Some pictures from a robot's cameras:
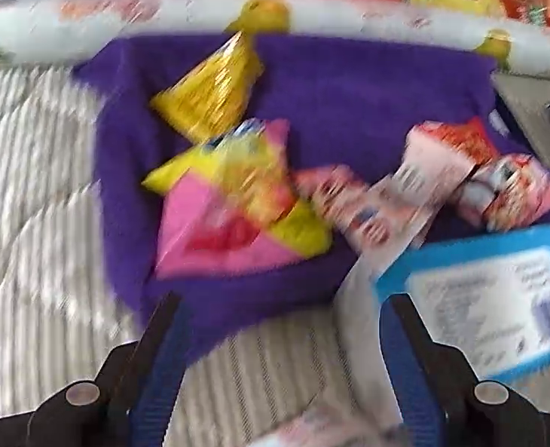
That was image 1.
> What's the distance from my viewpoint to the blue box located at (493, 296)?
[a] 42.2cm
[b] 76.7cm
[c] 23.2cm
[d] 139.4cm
c
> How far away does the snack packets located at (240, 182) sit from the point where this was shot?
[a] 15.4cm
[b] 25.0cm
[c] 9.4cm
b
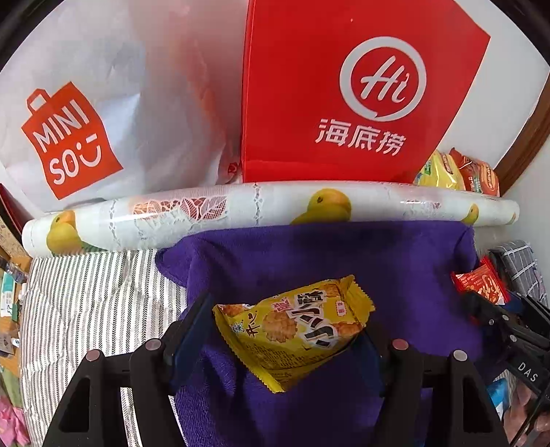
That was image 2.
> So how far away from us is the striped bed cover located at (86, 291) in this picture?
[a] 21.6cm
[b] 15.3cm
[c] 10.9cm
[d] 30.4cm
b
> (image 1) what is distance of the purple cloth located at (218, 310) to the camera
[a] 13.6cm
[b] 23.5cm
b
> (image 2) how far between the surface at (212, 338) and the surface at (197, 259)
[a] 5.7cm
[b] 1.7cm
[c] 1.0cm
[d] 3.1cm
a
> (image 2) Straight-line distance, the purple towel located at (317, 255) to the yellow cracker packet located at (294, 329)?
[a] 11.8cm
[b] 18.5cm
a
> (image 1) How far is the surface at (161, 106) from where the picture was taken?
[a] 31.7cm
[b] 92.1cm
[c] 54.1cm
a
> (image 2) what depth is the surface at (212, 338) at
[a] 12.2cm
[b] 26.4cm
a
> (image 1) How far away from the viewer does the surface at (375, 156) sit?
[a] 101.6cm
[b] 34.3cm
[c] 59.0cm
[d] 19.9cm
b
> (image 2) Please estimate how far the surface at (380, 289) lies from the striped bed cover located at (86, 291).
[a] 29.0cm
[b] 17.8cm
a
